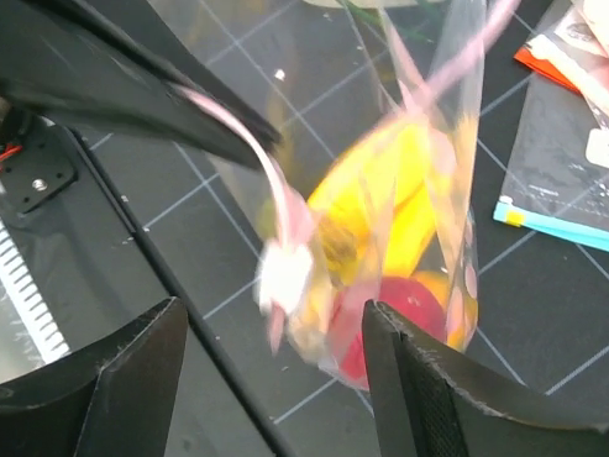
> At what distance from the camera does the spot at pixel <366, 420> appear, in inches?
15.0 in
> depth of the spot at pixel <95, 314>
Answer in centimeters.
42.3 cm
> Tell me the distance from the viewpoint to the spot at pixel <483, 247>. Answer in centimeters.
40.8 cm
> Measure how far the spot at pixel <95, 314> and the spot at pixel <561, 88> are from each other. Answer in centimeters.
45.7 cm
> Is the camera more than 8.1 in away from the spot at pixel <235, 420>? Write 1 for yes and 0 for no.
1
